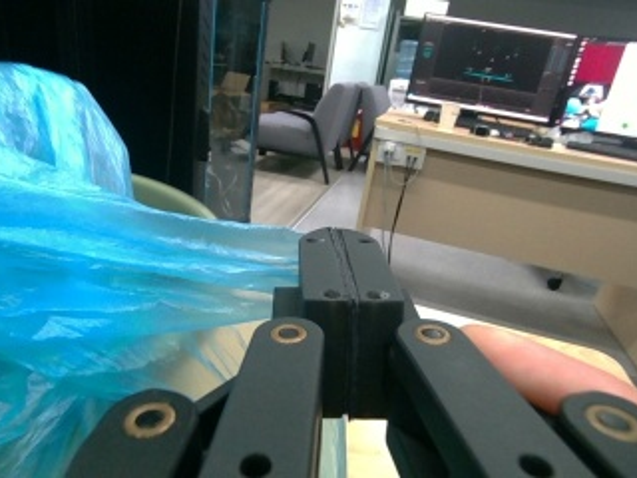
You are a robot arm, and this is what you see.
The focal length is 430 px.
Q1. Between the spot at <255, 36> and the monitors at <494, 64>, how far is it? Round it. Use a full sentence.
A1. The actual distance between the monitors at <494, 64> and the spot at <255, 36> is close to 1.0 m.

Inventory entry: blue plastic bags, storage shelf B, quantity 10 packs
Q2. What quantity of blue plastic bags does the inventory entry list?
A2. The entry lists 10 packs of blue plastic bags.

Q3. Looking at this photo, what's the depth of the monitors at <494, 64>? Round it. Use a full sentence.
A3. In camera coordinates, the monitors at <494, 64> have a depth of 1.8 m.

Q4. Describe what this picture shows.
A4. A closed black gripper is in the foreground beside a crumpled blue plastic bag, with a desk holding screens and some grey chairs in the room behind.

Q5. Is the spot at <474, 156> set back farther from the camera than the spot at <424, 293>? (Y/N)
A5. N

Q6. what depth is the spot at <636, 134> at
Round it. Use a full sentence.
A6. As far as I can tell, the spot at <636, 134> is 1.7 m from the camera.

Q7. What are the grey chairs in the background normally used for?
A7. They are normally used for sitting on.

